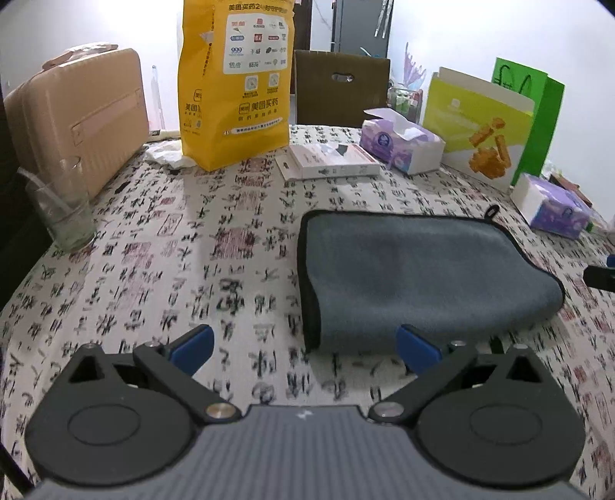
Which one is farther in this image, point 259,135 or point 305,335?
point 259,135

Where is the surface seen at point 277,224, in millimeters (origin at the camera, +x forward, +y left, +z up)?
(329, 32, 36)

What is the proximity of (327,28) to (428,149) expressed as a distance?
13.836 ft

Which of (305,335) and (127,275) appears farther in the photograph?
(127,275)

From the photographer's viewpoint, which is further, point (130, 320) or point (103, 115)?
point (103, 115)

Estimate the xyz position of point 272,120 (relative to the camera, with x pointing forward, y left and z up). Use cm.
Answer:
(43.3, 5.5, 22.3)

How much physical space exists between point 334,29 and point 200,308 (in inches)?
121.04

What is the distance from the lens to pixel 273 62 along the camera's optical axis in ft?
1.156

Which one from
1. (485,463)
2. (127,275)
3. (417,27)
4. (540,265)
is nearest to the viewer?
(485,463)

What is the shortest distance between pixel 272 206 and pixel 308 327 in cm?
19.6

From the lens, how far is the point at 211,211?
346mm

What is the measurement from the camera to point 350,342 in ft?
0.653

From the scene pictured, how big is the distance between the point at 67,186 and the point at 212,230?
0.203 meters

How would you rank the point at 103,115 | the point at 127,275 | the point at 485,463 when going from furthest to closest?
the point at 103,115 → the point at 127,275 → the point at 485,463

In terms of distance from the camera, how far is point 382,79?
98.4 cm

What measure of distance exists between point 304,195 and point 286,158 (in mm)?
117

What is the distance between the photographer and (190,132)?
41.4 cm

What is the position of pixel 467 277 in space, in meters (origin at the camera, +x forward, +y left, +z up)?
(0.261, -0.165, -0.022)

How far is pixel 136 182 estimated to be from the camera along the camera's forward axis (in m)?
0.405

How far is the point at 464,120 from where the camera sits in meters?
0.426

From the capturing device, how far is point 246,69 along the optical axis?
33.1cm

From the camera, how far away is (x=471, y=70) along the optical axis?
42.42 inches

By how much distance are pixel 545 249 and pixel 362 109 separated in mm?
965
